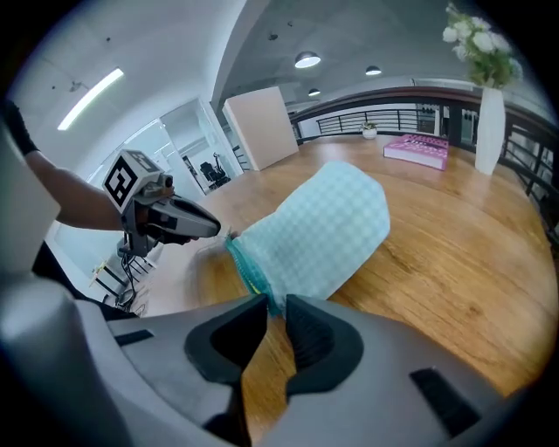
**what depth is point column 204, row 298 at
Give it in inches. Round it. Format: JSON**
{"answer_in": 6}

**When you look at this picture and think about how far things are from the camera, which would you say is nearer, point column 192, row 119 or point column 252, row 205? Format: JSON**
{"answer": "point column 252, row 205"}

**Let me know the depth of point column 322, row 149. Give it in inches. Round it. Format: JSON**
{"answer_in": 19}

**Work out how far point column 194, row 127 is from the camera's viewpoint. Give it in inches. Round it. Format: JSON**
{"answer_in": 132}

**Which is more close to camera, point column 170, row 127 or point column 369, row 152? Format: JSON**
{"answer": "point column 369, row 152"}

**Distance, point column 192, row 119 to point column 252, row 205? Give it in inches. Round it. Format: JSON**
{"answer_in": 194}

